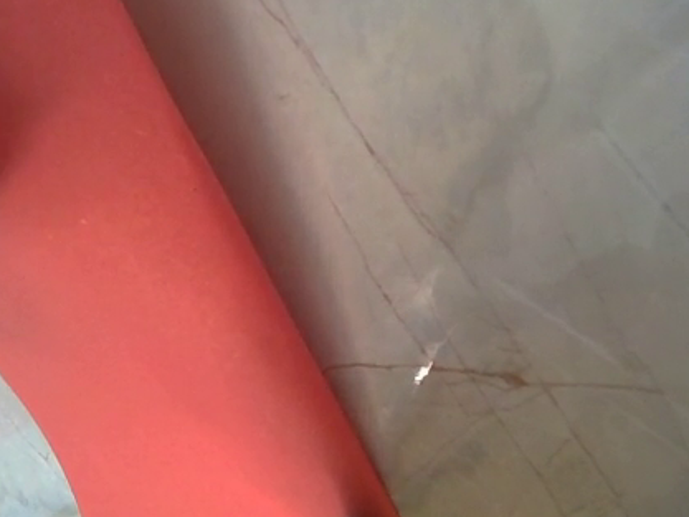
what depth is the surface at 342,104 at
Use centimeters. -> Along the camera's viewing axis, the surface at 342,104 is 7.0 cm out.
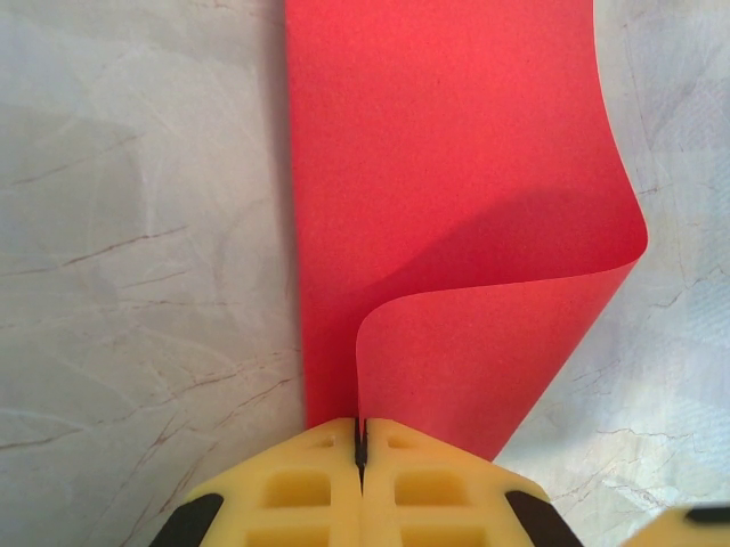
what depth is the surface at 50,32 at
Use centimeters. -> Along the camera's viewing axis, the surface at 50,32 is 5.6 cm out.
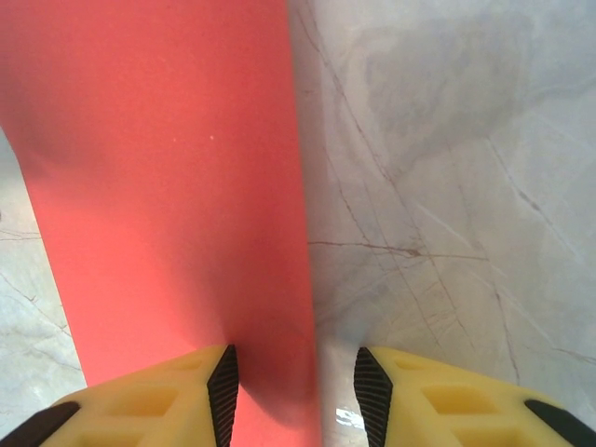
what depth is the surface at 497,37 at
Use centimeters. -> Along the camera's viewing axis, the surface at 497,37 is 6.1 cm out.
